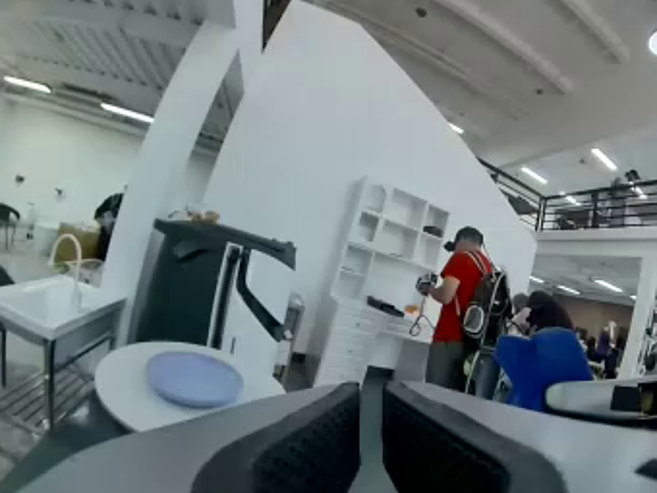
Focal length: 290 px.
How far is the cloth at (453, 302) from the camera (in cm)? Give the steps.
Real span ≈ 57.1 cm
Edge pixels: (437, 340), (474, 253)
Span in pixels = √((474 − 437)² + (340 − 253)²) = 95 px
Depth = focal length × real span / span in pixels = 290 × 57.1 / 95 = 174.3 cm
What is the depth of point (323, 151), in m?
2.76
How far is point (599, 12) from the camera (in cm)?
354.3
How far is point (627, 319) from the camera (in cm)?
532.3
